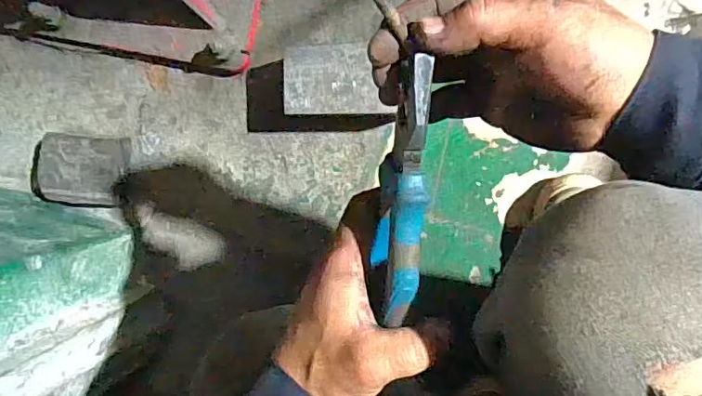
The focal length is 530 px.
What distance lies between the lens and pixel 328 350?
0.314 m

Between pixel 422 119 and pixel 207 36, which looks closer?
pixel 422 119

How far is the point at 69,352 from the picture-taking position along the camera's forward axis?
58.9cm

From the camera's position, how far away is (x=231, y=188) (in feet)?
2.423

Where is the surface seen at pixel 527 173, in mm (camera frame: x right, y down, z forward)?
(220, -31, 664)

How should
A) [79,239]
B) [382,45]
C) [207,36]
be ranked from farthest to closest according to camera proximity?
1. [207,36]
2. [79,239]
3. [382,45]

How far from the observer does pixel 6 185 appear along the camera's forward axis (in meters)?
0.794

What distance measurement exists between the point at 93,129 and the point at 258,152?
0.785 feet

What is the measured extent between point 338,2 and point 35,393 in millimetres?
561

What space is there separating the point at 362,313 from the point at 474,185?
0.401 meters

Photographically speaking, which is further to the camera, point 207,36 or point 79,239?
point 207,36

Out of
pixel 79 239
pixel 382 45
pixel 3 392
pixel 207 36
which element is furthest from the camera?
pixel 207 36

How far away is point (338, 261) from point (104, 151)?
1.752ft

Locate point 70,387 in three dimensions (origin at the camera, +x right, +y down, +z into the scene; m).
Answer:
(-0.305, 0.205, 0.581)

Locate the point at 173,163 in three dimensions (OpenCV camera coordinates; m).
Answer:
(-0.250, -0.049, 0.753)

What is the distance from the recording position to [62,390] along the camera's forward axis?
22.46 inches

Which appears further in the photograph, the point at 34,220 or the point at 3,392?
the point at 34,220

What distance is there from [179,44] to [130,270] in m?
0.313

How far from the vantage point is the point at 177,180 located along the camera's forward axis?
0.765 metres

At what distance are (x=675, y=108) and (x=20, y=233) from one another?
0.658 metres

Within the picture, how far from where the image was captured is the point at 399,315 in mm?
308

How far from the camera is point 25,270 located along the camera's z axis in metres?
0.548

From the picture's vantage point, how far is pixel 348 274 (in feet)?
1.062
